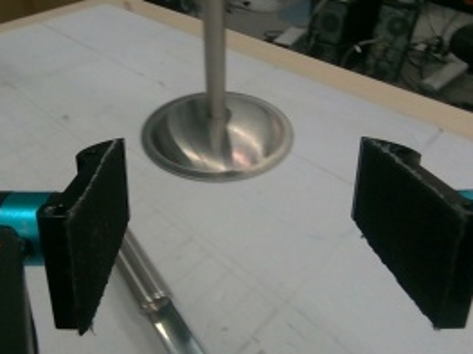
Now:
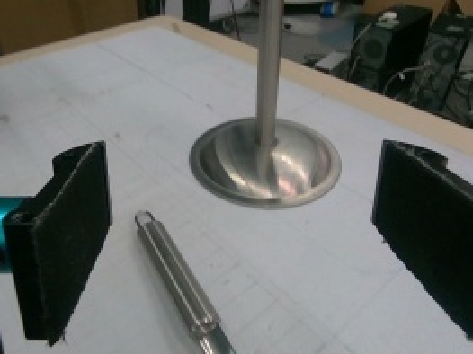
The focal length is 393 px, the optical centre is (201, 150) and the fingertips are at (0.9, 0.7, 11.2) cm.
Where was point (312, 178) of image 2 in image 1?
[265, 149]
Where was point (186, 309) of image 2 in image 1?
[137, 286]
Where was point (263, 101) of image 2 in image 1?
[211, 73]
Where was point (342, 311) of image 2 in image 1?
[294, 277]
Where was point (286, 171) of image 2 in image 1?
[240, 144]
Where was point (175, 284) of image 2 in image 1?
[125, 263]
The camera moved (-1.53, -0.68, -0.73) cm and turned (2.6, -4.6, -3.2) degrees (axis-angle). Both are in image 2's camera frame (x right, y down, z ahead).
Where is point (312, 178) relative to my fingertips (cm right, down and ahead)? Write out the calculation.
Same point in image 1: (265, 149)
Lens distortion: small
With the camera's turn undone = (265, 149) rotated by (-2.6, 4.6, 3.2) degrees = (297, 172)
Parallax in x = 297 − 312 = -15 px
Pixels from centre = 297 − 201 = 96 px
Depth = (focal length × move right − pixels from centre × move ahead) ÷ parallax = (393 × (-1.53) − 96 × (-0.73)) ÷ (-15) = (-601.29 − (-70.08)) ÷ (-15) = -531.21 ÷ (-15) = 35.4 cm
Right of the camera = (x − centre x) × depth ÷ focal length = (312 − 201) × 35.4 ÷ 393 = 10.0 cm
Down from the camera = (y − centre y) × depth ÷ focal length = (178 − 150) × 35.4 ÷ 393 = 2.5 cm
Offset = (right, down, depth) − fingertips = (10.0, 2.5, 35.4) − (0.9, 0.7, 11.2) = (9.1, 1.8, 24.2) cm
Would the fingertips close on that exact spot? no
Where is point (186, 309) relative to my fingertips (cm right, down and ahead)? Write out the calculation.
Same point in image 1: (137, 286)
Lens distortion: small
With the camera's turn undone = (137, 286) rotated by (-2.6, 4.6, 3.2) degrees = (160, 302)
Parallax in x = 160 − 186 = -26 px
Pixels from centre = 160 − 201 = -41 px
Depth = (focal length × move right − pixels from centre × move ahead) ÷ parallax = (393 × (-1.53) − (-41) × (-0.73)) ÷ (-26) = (-601.29 − 29.93) ÷ (-26) = -631.22 ÷ (-26) = 24.3 cm
Right of the camera = (x − centre x) × depth ÷ focal length = (186 − 201) × 24.3 ÷ 393 = -0.9 cm
Down from the camera = (y − centre y) × depth ÷ focal length = (309 − 150) × 24.3 ÷ 393 = 9.8 cm
Offset = (right, down, depth) − fingertips = (-0.9, 9.8, 24.3) − (0.9, 0.7, 11.2) = (-1.8, 9.1, 13.1) cm
Would the fingertips close on that exact spot? no
